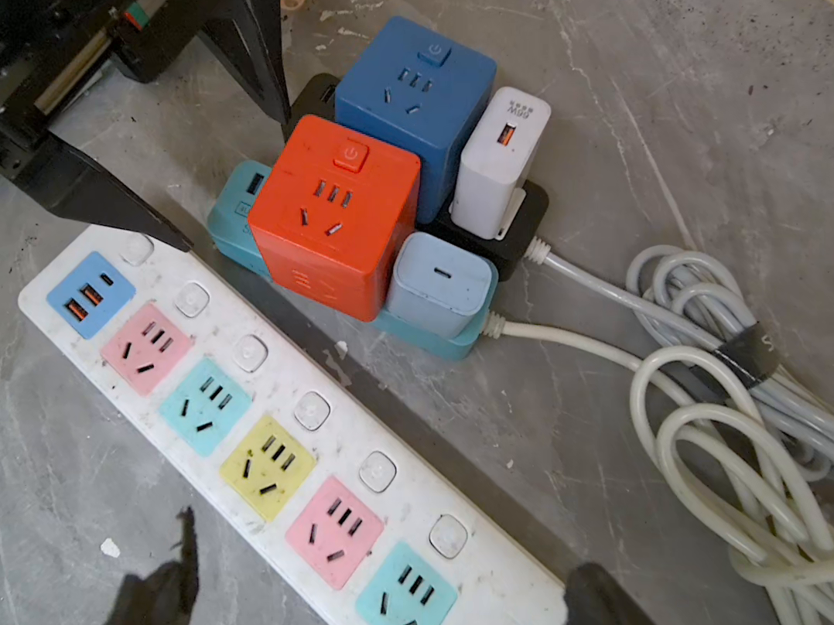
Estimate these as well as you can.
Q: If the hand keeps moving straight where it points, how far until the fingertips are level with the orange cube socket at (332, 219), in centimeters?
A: The orange cube socket at (332, 219) is 14.6 cm ahead.
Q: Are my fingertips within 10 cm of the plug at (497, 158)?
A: No
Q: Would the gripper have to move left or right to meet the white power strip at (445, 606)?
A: Easy: right.
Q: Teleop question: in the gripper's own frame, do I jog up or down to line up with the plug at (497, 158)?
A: For pointing at the plug at (497, 158), the required vertical shift in the gripper frame is up.
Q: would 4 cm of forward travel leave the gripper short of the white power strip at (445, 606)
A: Yes
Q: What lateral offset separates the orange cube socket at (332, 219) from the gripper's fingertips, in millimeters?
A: Estimate: 16 mm to the left.
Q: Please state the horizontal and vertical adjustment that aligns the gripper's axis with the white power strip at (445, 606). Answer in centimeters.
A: Aligning the claw with the white power strip at (445, 606) in the end effector's frame takes 3.3 cm to the right and 12.8 cm down.
